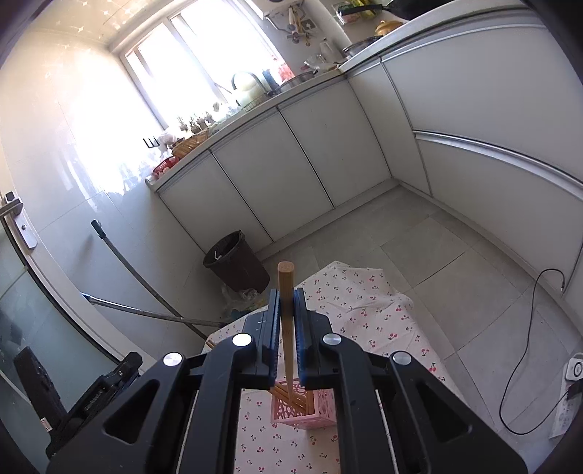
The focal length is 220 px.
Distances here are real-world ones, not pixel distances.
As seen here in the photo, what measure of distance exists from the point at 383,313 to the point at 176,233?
1106 mm

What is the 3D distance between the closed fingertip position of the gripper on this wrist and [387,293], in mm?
459

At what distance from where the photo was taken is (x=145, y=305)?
0.704 meters

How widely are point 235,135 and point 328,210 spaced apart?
25.99 inches

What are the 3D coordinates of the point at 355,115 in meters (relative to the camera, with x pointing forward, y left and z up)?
(1.008, -0.357, 0.658)

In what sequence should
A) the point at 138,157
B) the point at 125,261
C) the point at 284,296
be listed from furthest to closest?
the point at 138,157
the point at 125,261
the point at 284,296

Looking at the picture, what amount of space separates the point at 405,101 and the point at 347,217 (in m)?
0.762

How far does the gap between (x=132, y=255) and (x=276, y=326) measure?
0.932m

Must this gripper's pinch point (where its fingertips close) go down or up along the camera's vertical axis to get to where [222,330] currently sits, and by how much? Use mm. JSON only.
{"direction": "down", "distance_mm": 244}

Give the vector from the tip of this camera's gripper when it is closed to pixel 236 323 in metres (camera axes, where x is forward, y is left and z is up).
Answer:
(0.498, 0.153, -0.211)

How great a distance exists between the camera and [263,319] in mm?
94

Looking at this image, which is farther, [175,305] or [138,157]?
[138,157]

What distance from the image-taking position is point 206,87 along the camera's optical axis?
136.4 cm

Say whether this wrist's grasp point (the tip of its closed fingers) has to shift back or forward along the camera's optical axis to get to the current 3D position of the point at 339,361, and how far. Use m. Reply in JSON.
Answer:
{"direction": "back", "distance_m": 0.063}

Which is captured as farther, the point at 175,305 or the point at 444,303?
the point at 175,305

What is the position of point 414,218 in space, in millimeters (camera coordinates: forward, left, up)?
(957, -611, 106)

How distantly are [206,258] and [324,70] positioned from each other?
4.349ft

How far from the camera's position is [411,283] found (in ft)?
2.338

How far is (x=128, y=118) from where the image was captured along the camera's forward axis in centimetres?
105.3

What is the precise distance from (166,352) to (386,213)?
1212mm

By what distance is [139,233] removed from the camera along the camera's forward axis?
86.1 centimetres

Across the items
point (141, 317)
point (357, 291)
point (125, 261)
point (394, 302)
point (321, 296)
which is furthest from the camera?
point (141, 317)

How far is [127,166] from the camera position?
93.4 centimetres

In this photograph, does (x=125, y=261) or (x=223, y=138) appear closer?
(x=125, y=261)

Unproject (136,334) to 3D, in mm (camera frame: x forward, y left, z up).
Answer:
(597, 522, -321)

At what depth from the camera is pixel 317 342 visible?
0.077m

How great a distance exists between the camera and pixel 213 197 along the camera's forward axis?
45.44 inches
